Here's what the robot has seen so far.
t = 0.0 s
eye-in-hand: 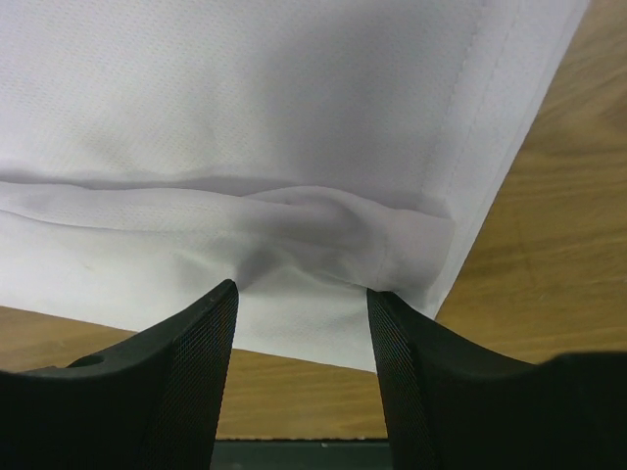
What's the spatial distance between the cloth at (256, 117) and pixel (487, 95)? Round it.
Approximately 0.06 meters
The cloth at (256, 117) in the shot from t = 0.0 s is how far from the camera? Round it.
Approximately 0.11 meters
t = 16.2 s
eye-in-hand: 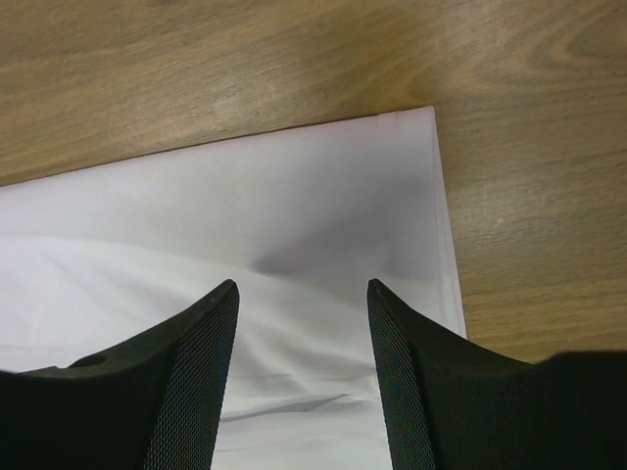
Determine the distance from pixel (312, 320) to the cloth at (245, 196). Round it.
Approximately 0.07 meters
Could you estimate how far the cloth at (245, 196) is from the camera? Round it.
Approximately 0.16 meters
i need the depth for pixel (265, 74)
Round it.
Approximately 0.14 meters
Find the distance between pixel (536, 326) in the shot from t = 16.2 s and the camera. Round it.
Approximately 0.16 meters
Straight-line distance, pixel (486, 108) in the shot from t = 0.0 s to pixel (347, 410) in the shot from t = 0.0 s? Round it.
Approximately 0.19 meters
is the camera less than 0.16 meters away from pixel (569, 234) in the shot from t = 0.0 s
Yes
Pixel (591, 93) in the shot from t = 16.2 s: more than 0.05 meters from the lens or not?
Yes
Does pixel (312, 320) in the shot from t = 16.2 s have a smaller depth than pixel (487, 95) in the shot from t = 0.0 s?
No
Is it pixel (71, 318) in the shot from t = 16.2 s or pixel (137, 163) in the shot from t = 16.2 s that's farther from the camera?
Pixel (71, 318) in the shot from t = 16.2 s
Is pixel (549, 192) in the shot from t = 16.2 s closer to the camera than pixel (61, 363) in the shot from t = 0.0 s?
Yes
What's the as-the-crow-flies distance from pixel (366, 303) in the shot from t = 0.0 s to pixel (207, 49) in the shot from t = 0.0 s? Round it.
Approximately 0.10 meters
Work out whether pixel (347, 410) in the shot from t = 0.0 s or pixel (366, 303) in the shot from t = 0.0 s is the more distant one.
Pixel (347, 410) in the shot from t = 0.0 s
